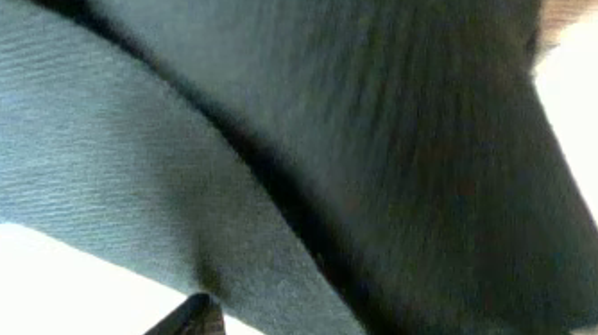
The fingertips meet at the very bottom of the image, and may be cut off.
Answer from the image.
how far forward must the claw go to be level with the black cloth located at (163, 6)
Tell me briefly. About 1.0 inches.
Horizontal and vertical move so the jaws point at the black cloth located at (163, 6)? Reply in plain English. 1.3 inches left and 1.8 inches up to line up with the black cloth located at (163, 6).
